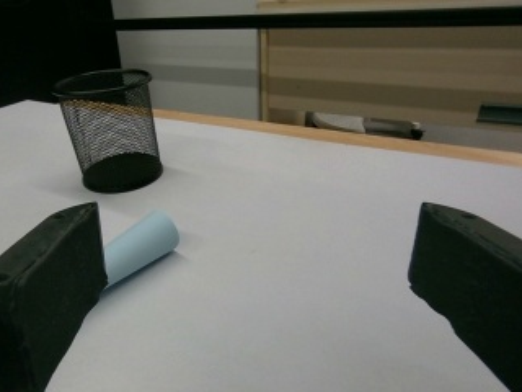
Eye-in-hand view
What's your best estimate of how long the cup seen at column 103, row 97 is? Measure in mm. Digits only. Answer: 126
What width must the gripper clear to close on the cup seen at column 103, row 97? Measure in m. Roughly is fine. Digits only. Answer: 0.08
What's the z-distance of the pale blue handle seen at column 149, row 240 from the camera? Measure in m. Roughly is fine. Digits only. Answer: 0.24
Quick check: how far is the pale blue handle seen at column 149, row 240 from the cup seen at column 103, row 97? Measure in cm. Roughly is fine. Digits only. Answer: 13
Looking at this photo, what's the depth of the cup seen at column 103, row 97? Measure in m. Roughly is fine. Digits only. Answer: 0.29
